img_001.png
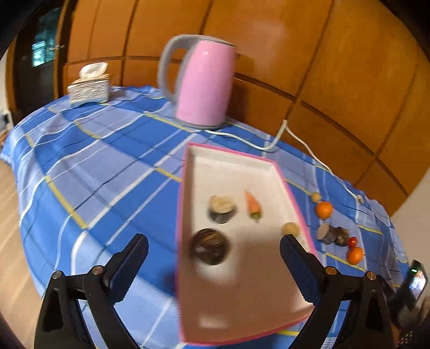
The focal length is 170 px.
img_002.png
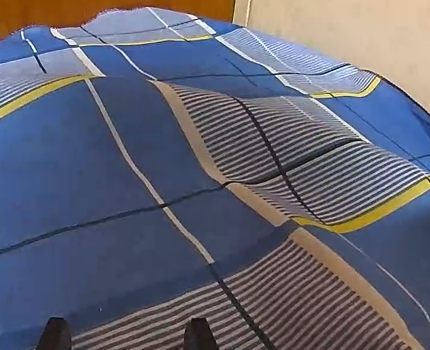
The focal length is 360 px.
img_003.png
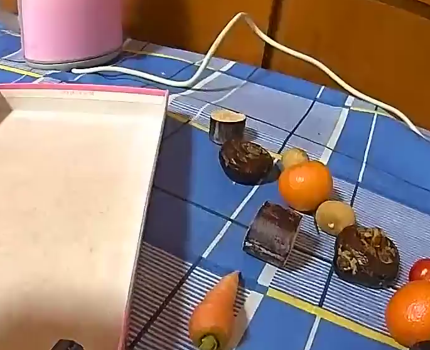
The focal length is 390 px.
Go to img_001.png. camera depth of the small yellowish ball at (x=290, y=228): 22.9 cm
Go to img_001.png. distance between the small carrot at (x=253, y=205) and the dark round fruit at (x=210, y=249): 10.6 cm
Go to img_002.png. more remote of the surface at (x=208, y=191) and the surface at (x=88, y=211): the surface at (x=208, y=191)
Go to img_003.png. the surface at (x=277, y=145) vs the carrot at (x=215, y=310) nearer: the carrot at (x=215, y=310)
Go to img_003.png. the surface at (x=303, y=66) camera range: 54.1 cm
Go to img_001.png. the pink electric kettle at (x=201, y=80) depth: 32.6 cm
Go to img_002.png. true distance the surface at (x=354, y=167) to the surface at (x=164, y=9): 40.6 cm
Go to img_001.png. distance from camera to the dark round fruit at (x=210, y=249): 17.1 cm
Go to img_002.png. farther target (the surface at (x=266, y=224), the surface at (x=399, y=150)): the surface at (x=399, y=150)
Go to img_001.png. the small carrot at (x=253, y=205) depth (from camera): 24.5 cm
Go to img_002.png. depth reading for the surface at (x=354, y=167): 21.4 cm
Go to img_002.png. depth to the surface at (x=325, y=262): 14.6 cm
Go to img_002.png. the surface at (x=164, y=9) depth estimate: 50.3 cm
